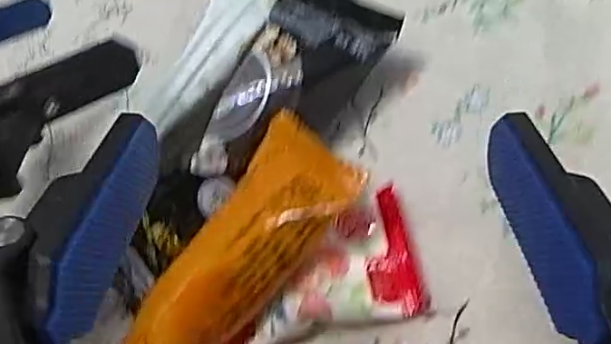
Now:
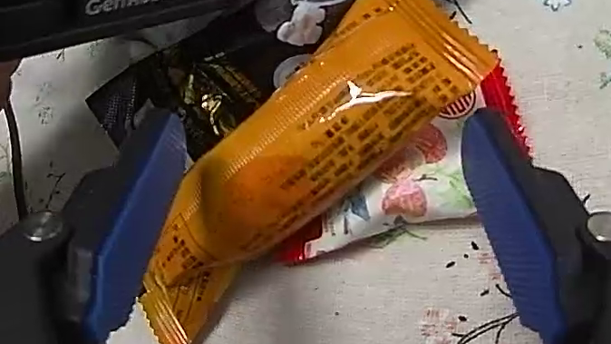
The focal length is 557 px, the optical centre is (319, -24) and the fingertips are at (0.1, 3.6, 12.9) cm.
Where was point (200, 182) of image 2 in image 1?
[161, 296]
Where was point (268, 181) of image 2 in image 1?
[209, 291]
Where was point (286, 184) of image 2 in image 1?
[223, 292]
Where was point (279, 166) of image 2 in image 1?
[216, 277]
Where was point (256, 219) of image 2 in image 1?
[204, 321]
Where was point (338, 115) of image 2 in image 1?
[254, 234]
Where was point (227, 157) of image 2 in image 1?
[178, 275]
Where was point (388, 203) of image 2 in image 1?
[302, 311]
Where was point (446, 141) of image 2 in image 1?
[349, 260]
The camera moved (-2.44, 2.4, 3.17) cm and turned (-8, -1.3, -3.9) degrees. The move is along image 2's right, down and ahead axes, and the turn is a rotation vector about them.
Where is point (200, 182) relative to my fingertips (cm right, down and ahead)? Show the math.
Same point in image 1: (161, 296)
Lens distortion: too large to triangulate
Depth ≈ 13.2 cm
Right of the camera ≈ -3.0 cm
Down from the camera ≈ 5.2 cm
Offset = (right, down, depth) − fingertips = (-3.0, 5.2, 13.2) − (0.1, 3.6, 12.9) = (-3.1, 1.6, 0.3) cm
Between the fingers? maybe
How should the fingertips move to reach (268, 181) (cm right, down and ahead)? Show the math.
Same point in image 1: (209, 291)
Lens distortion: too large to triangulate
Depth ≈ 12.6 cm
Right of the camera ≈ -1.2 cm
Down from the camera ≈ 4.9 cm
Offset = (right, down, depth) − fingertips = (-1.2, 4.9, 12.6) − (0.1, 3.6, 12.9) = (-1.3, 1.3, -0.3) cm
Between the fingers? maybe
